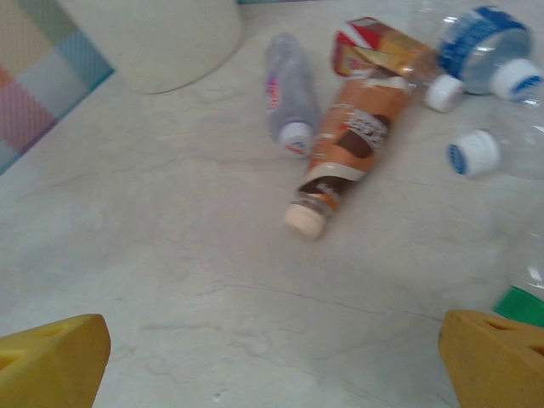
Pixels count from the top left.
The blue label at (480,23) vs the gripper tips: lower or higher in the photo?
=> Higher
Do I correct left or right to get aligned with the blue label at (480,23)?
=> Right
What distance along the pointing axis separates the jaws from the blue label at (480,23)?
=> 0.257 meters
